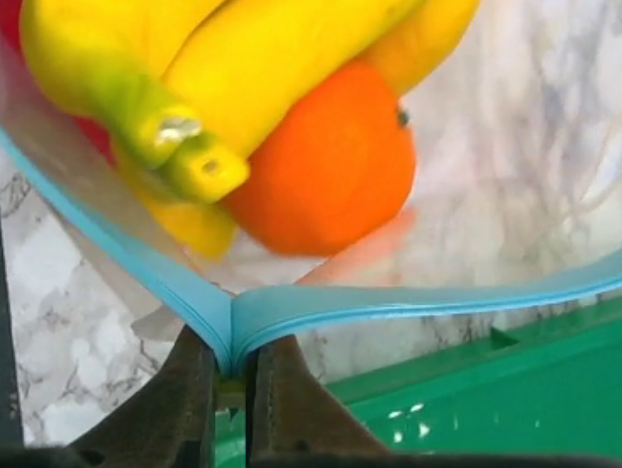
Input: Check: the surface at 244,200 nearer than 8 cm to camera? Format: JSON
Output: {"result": false}
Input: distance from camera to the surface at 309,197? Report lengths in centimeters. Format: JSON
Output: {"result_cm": 20.3}
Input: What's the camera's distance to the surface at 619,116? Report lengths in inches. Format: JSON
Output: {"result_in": 16.1}
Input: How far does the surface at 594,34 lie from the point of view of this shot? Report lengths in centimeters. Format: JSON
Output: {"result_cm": 39.8}
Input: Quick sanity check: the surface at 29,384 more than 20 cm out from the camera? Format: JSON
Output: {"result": true}
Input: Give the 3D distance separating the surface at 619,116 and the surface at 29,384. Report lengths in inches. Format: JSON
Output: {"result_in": 14.5}
